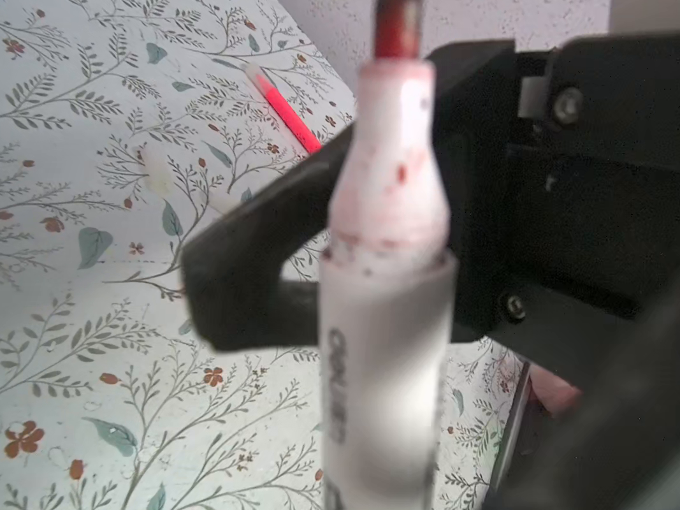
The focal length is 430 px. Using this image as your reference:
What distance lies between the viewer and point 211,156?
416 millimetres

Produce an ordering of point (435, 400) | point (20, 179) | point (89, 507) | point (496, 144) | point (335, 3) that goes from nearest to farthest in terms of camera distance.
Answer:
point (435, 400) → point (496, 144) → point (89, 507) → point (20, 179) → point (335, 3)

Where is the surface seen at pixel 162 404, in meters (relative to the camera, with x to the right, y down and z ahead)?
(-0.110, 0.088, 0.272)

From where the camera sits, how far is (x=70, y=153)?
33.5 centimetres

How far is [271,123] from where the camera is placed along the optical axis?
19.50 inches

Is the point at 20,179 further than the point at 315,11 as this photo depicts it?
No

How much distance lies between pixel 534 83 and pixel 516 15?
1.809 feet

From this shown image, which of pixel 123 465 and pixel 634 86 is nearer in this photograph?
pixel 634 86

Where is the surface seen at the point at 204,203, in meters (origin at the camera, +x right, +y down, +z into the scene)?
(-0.113, -0.039, 0.380)

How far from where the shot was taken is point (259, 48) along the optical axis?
0.567 meters

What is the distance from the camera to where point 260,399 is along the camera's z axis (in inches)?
12.18

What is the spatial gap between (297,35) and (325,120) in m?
0.157

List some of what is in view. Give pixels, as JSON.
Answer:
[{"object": "pen", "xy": [382, 379]}]

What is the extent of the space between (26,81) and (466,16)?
506 mm

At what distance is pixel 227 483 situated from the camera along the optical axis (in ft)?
0.874

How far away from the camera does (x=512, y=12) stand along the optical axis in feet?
1.853

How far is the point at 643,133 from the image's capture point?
2.99 inches
